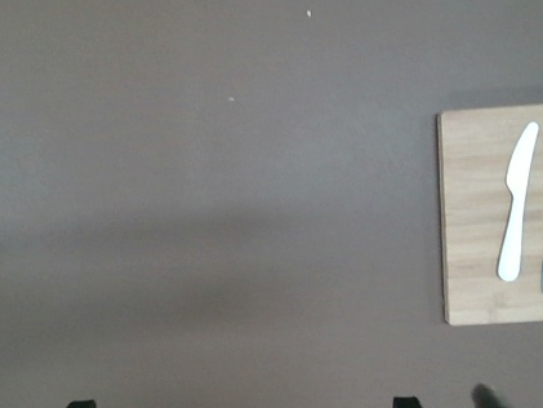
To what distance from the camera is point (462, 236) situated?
547 millimetres

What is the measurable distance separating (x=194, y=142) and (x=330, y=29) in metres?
0.198

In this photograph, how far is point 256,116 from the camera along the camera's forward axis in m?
0.567

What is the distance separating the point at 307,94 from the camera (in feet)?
1.846

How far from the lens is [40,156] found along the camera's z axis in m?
0.580

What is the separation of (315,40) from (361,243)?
0.762 ft

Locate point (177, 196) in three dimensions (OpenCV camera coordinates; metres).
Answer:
(-0.108, -0.008, 0.574)

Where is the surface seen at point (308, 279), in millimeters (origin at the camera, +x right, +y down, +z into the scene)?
(43, 87, 571)

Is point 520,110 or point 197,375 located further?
point 197,375

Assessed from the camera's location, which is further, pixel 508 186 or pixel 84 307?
pixel 84 307

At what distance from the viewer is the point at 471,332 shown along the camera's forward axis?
0.564 meters

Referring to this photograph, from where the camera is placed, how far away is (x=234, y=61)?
56.5cm

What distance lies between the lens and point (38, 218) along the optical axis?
0.583 metres

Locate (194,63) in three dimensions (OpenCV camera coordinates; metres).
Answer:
(-0.087, -0.157, 0.567)

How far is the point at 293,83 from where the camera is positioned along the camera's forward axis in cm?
56.3

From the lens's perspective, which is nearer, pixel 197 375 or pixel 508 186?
pixel 508 186

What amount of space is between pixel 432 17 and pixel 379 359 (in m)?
0.389

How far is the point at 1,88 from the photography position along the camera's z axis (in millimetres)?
578

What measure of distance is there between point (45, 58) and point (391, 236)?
0.442 metres

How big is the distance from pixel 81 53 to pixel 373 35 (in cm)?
32.8

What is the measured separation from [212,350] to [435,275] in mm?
272
